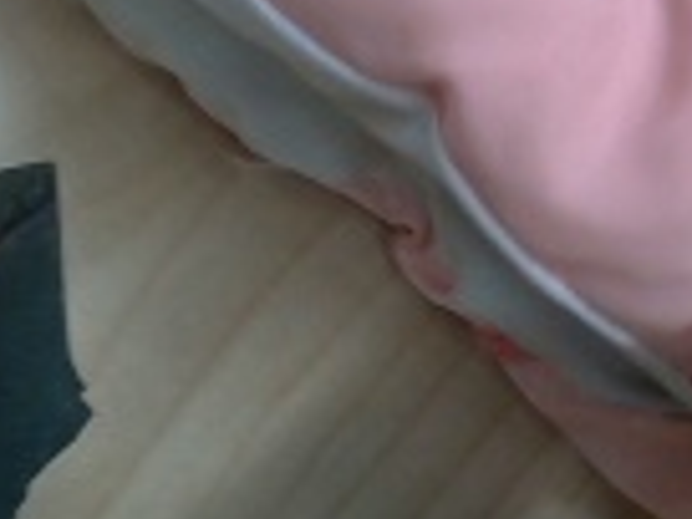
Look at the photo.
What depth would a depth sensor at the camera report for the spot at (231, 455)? Around 12.0 centimeters
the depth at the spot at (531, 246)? Around 9.1 centimeters
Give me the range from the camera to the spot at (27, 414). Around 8.9 centimeters
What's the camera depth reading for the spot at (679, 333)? Around 9.2 centimeters
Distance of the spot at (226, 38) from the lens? Around 10.5 centimeters
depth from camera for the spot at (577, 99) Around 8.8 centimeters
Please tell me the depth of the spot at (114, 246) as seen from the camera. Around 12.3 centimeters
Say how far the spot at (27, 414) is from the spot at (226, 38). Around 3.9 centimeters
